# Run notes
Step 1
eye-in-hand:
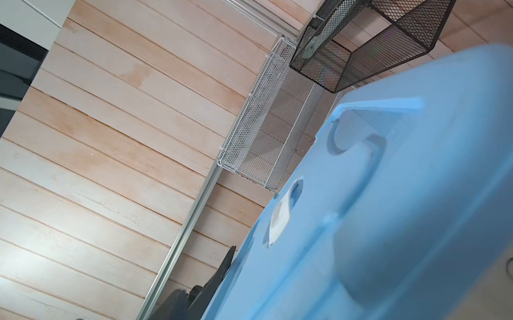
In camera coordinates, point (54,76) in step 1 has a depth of 72.6 cm.
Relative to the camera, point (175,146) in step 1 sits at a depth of 76.8 cm.
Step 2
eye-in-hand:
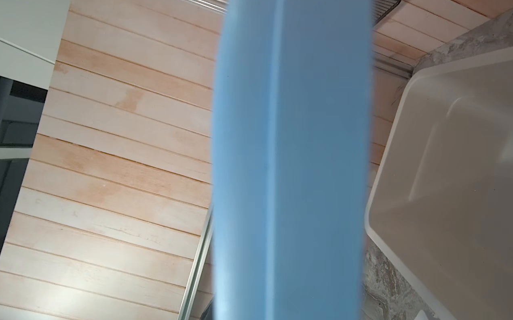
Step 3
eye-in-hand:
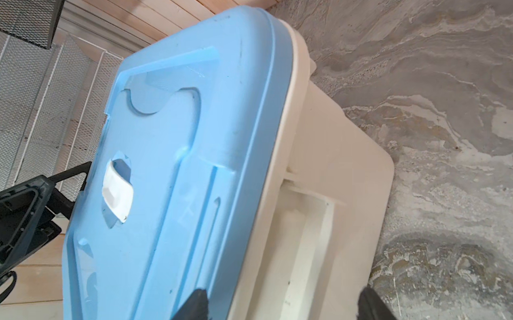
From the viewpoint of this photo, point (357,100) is 28.3 cm away.
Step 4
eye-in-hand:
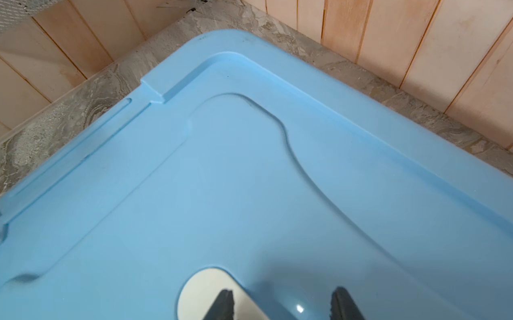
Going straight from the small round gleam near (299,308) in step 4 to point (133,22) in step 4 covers 56.0 cm.
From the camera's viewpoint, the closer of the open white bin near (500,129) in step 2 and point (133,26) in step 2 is the open white bin near (500,129) in step 2.
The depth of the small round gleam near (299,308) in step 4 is 10.4 cm.
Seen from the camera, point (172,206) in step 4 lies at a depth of 13.2 cm.
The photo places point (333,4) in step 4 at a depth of 35.3 cm.
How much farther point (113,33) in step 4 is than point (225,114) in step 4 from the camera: 35.5 cm.
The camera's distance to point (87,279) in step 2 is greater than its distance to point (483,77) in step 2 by 50.6 cm.
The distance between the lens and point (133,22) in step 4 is 51.6 cm.
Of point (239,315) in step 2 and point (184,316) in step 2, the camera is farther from point (184,316) in step 2.
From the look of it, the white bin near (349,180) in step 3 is 18.0 cm from the camera.
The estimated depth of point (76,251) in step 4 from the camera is 13.0 cm.
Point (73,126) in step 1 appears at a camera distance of 73.9 cm.
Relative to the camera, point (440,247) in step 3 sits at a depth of 19.9 cm.
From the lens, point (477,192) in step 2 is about 38.9 cm away.
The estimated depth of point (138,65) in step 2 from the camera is 75.8 cm.
